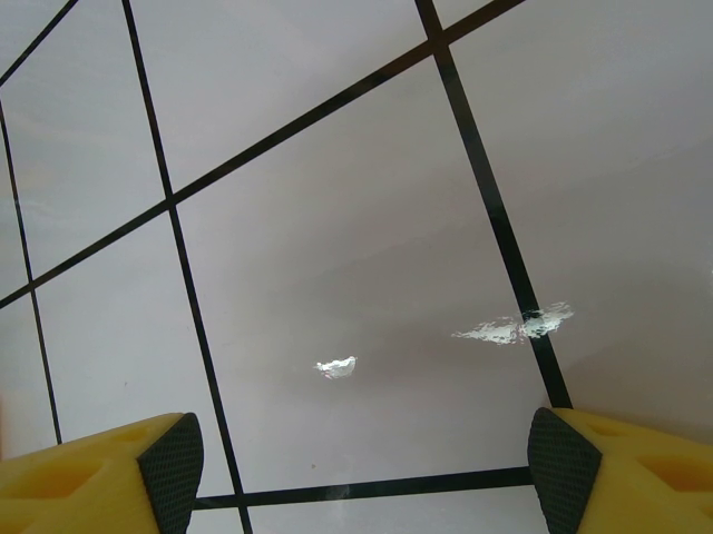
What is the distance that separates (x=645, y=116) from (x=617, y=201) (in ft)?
0.055

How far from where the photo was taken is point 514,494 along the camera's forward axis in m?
0.097

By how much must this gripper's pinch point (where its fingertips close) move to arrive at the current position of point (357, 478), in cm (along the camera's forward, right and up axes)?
(2.3, -0.2, -2.1)

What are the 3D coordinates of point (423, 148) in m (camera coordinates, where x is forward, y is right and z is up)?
(0.106, 0.016, 0.030)

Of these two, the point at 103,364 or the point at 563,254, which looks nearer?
the point at 563,254

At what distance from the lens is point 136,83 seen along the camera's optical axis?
0.159m

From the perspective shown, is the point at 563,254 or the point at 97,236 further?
the point at 97,236

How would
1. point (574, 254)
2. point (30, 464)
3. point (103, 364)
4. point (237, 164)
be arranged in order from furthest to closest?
point (103, 364), point (237, 164), point (574, 254), point (30, 464)

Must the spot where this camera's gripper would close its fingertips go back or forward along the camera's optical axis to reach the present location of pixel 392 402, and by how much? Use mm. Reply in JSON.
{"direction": "forward", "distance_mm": 18}

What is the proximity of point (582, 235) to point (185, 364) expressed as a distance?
12.5cm

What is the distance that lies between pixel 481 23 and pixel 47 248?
0.192 meters

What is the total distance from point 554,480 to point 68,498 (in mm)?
81

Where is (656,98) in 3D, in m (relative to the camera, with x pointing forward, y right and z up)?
(0.083, 0.057, 0.033)

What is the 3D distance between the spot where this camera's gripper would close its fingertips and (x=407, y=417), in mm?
19

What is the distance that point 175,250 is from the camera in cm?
14.9

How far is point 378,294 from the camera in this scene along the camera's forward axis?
0.368 feet

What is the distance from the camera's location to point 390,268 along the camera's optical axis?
111 millimetres

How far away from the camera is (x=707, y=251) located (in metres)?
0.080

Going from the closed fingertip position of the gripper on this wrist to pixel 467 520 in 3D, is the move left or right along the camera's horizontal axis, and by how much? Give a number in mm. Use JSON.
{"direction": "right", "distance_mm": 24}

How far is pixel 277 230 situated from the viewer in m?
0.128

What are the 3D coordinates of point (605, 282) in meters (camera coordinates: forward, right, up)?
(0.088, 0.050, -0.002)

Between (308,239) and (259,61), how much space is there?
5.6 centimetres

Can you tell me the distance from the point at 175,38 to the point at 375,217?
0.328 feet

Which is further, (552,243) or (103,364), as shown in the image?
(103,364)

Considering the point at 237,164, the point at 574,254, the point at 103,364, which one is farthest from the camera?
the point at 103,364

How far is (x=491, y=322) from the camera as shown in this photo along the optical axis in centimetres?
9.9

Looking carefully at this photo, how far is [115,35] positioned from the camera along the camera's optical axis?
164 mm
